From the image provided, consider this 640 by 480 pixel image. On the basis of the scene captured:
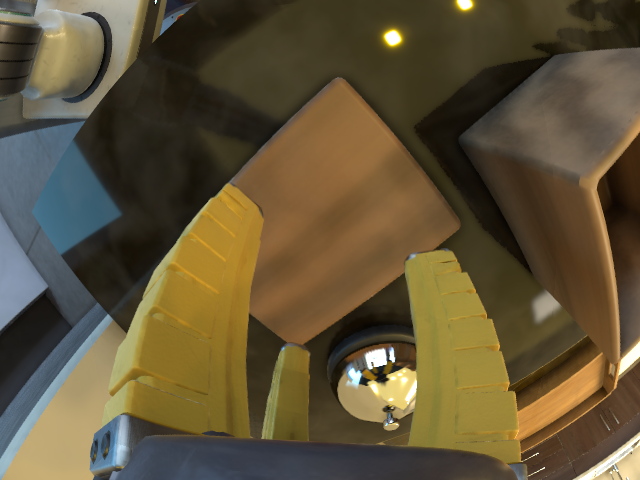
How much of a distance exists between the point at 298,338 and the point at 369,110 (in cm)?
14.5

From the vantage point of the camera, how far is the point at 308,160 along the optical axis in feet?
0.475

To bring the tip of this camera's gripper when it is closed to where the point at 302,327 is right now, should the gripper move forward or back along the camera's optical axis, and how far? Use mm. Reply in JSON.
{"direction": "forward", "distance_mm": 54}

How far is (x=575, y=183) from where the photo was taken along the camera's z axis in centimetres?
6.6

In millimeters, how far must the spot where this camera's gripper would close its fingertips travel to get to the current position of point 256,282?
55

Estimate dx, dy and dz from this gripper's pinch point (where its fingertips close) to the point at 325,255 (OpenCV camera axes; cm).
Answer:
(0.3, -1.3, 3.2)

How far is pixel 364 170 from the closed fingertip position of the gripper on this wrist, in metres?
0.062

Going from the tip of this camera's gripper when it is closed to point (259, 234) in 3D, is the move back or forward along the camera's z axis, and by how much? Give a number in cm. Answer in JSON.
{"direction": "back", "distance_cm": 2.7}

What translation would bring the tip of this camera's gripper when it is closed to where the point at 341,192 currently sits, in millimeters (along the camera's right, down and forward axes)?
(11, -46, 17)

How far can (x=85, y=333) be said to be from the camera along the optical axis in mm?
335

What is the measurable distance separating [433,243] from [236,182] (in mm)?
112

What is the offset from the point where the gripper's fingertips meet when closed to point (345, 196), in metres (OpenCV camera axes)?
(0.013, -0.044, 0.018)

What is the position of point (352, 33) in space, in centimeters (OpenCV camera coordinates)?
(1.7, -10.8, 13.2)

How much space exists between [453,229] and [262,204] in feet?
0.347

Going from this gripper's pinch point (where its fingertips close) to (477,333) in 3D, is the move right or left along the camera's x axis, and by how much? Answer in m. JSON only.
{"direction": "right", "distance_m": 0.045}

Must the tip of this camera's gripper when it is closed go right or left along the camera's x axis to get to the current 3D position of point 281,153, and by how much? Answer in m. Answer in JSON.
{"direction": "left", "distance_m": 0.019}

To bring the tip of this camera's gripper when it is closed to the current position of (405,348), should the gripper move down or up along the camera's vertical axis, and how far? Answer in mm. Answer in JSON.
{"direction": "down", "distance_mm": 50}

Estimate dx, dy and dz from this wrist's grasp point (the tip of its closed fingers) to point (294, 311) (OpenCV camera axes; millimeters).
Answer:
(-16, 23, 48)

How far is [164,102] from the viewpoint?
0.147 m

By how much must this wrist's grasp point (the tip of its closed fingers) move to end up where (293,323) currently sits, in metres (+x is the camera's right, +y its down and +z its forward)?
(-0.017, 0.032, 0.053)
